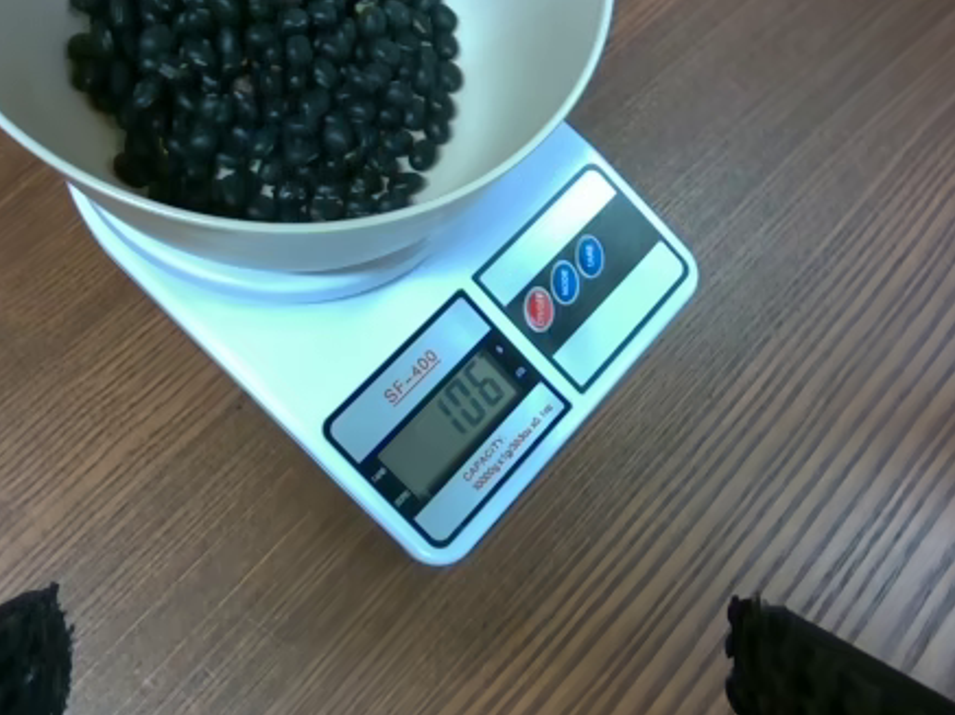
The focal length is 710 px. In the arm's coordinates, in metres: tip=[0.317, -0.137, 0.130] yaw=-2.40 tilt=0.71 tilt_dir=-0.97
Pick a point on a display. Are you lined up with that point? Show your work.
Display: pixel (453, 423)
Where the gripper would land if lowered vertically: (359, 591)
Gap right in the picture: about 0.028 m
Gap up in the picture: about 0.054 m
Picture right, in the arm's axes = (cos(yaw), sin(yaw)) = (cos(-2.40), sin(-2.40)) = (-0.737, -0.675)
Picture up, in the arm's axes = (-sin(yaw), cos(yaw)) = (0.675, -0.737)
Move = gap right * picture right + gap up * picture up = 0.028 * (-0.737, -0.675) + 0.054 * (0.675, -0.737) = (0.016, -0.059) m
Target = tip + move = (0.317, -0.137) + (0.016, -0.059) = (0.333, -0.196) m
Distance to move = sqrt(0.016^2 + (-0.059)^2) = 0.061 m
Lined up (within 0.02 m)? 0.061 >= 0.02, so no
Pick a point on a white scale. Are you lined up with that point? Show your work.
White scale: pixel (429, 361)
Where the gripper would land if lowered vertically: (359, 591)
Gap right in the picture: about 0.020 m
Gap up in the picture: about 0.074 m
Picture right, in the arm's axes = (cos(yaw), sin(yaw)) = (cos(-2.40), sin(-2.40)) = (-0.737, -0.675)
Picture up, in the arm's axes = (-sin(yaw), cos(yaw)) = (0.675, -0.737)
Move = gap right * picture right + gap up * picture up = 0.020 * (-0.737, -0.675) + 0.074 * (0.675, -0.737) = (0.035, -0.068) m
Target = tip + move = (0.317, -0.137) + (0.035, -0.068) = (0.352, -0.205) m
Distance to move = sqrt(0.035^2 + (-0.068)^2) = 0.076 m
Lined up (within 0.02 m)? 0.076 >= 0.02, so no
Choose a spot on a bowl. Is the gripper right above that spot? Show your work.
Bowl: pixel (532, 33)
Where the gripper would land if lowered vertically: (359, 591)
Gap right in the picture: about 0.044 m
Gap up in the picture: about 0.165 m
Picture right, in the arm's axes = (cos(yaw), sin(yaw)) = (cos(-2.40), sin(-2.40)) = (-0.737, -0.675)
Picture up, in the arm's axes = (-sin(yaw), cos(yaw)) = (0.675, -0.737)
Move = gap right * picture right + gap up * picture up = 0.044 * (-0.737, -0.675) + 0.165 * (0.675, -0.737) = (0.079, -0.151) m
Target = tip + move = (0.317, -0.137) + (0.079, -0.151) = (0.396, -0.288) m
Distance to move = sqrt(0.079^2 + (-0.151)^2) = 0.170 m
Lined up (within 0.02 m)? 0.170 >= 0.02, so no
